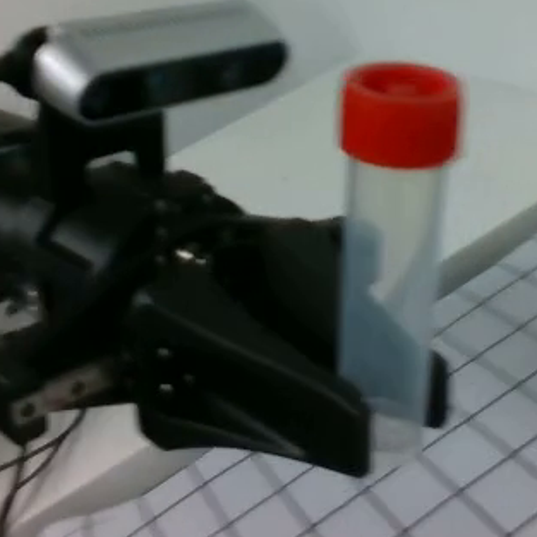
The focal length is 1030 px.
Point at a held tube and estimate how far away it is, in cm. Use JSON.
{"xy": [395, 247], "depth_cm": 23.7}
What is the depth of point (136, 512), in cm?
68.0
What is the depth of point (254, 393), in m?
0.273
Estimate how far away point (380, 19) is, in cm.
124.1
